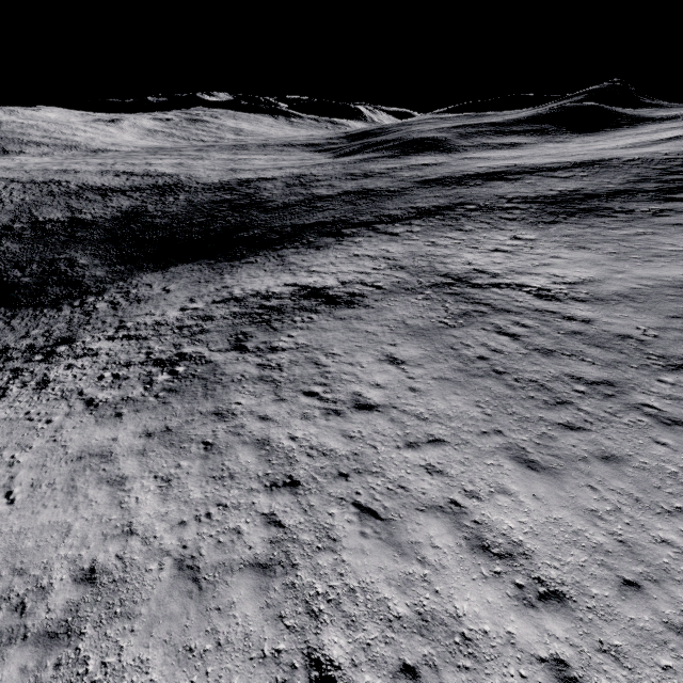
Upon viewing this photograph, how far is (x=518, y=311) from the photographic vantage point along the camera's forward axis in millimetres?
15875

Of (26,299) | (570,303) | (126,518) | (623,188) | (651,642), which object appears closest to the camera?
(651,642)

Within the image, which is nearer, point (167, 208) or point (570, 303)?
point (570, 303)

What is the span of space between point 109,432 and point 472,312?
16.2 meters

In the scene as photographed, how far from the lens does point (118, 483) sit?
10.2m

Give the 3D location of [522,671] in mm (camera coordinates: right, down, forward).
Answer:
(2733, 4991, 5160)

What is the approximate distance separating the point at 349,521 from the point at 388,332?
9.69 metres

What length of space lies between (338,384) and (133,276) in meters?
36.2

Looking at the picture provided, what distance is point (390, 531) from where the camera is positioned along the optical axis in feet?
24.5

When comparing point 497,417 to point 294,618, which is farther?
point 497,417

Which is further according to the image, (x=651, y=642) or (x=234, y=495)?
(x=234, y=495)

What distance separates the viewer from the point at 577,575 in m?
6.19

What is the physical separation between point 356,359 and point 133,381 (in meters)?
11.0

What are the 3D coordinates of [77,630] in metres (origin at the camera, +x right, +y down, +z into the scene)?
(-5.12, 5.59, 6.62)

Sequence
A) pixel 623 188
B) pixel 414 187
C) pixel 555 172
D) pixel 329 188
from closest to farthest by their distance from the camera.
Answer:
pixel 623 188 < pixel 555 172 < pixel 414 187 < pixel 329 188

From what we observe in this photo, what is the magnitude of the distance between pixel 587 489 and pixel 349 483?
5.45m

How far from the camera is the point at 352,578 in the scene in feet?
22.0

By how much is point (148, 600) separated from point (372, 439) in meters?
6.25

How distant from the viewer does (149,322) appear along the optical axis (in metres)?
25.1

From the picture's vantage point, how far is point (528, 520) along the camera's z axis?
7230 millimetres

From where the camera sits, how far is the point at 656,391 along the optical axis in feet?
33.1

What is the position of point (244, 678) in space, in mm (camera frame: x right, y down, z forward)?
(-1571, 5477, 5555)

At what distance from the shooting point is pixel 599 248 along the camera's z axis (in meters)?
21.6
